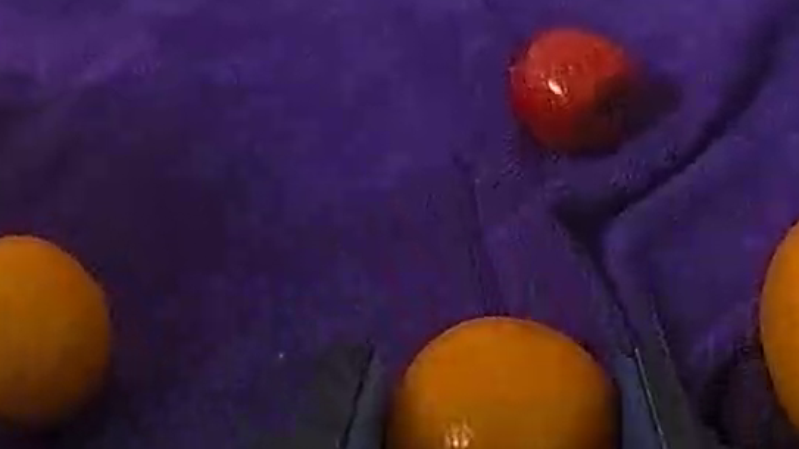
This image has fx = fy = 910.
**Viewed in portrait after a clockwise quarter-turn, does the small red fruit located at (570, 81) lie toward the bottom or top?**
Bottom.

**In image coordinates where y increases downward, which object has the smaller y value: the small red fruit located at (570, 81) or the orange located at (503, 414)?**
The small red fruit.

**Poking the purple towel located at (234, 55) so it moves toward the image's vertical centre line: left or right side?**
Left.

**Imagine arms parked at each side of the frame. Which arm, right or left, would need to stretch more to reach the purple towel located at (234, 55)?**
Right.

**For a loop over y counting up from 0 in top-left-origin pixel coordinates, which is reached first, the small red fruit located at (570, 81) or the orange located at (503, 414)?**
The small red fruit.

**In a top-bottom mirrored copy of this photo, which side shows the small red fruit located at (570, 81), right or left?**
Right.

